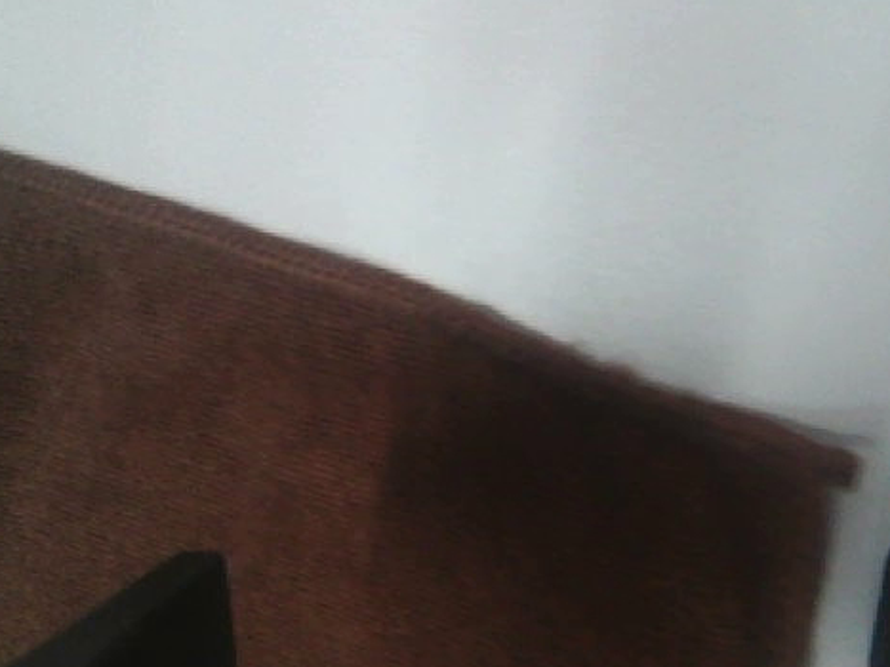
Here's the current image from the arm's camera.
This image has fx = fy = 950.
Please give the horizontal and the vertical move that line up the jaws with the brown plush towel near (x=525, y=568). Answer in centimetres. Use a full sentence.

Pointing the fingers straight at the brown plush towel calls for a shift of 0.4 cm left and 0.1 cm up.

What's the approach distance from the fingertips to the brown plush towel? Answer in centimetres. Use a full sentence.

Depth-wise, along the approach, the brown plush towel lies in front of the fingers by 1.1 cm.

